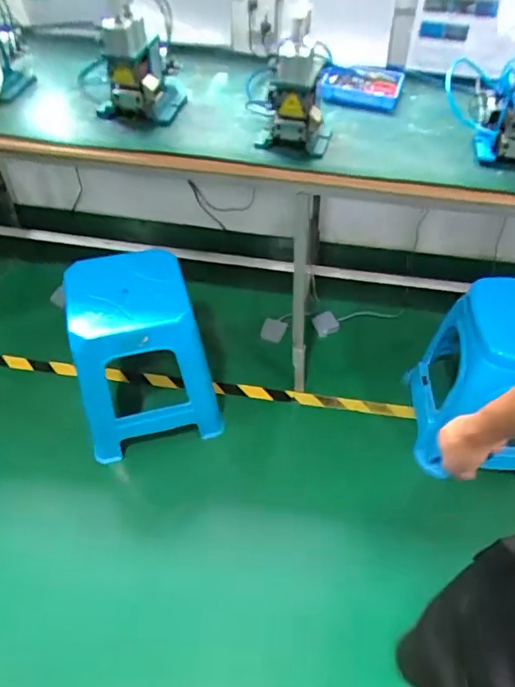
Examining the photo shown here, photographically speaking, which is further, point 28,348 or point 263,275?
point 263,275

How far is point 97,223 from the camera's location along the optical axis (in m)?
2.063

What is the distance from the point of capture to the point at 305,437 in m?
1.575

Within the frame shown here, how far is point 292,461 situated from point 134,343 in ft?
2.100

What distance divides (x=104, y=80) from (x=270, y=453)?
1.068 meters

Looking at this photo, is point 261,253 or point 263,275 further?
point 261,253

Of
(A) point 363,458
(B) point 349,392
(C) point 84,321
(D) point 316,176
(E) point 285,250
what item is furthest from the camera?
(E) point 285,250

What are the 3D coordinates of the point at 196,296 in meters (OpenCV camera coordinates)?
(-0.202, -0.153, 1.745)

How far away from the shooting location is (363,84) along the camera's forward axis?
127.5 centimetres

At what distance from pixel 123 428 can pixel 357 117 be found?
0.952 metres

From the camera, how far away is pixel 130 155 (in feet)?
3.646

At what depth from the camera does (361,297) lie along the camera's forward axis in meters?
1.740

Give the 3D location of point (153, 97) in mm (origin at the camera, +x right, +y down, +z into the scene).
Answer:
(-231, -546, 1179)

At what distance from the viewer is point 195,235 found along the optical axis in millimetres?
2075

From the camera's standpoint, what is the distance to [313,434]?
1576 millimetres

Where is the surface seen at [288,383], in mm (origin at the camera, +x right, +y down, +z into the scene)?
(98, 126, 1627)

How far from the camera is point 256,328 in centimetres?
176.4

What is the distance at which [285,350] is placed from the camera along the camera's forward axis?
5.596ft

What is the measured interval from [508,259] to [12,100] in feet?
5.320

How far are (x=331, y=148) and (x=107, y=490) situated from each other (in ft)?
3.730

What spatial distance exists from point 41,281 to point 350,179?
1197 mm

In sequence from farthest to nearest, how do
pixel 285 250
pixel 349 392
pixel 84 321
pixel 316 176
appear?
1. pixel 285 250
2. pixel 349 392
3. pixel 84 321
4. pixel 316 176

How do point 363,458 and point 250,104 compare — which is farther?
point 363,458
